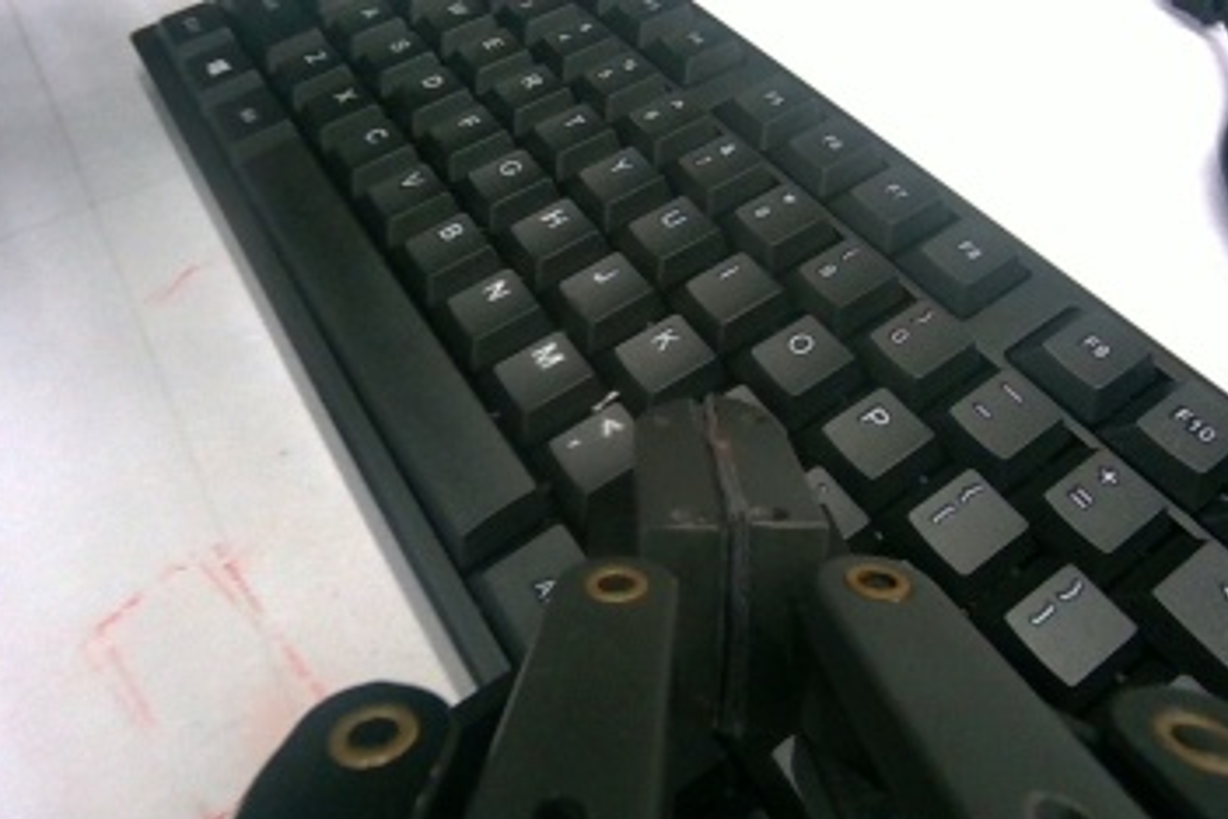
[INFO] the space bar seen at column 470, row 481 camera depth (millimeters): 123
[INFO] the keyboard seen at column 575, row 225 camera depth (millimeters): 151
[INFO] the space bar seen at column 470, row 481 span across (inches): 0.6
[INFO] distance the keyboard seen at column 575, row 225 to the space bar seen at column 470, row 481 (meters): 0.058
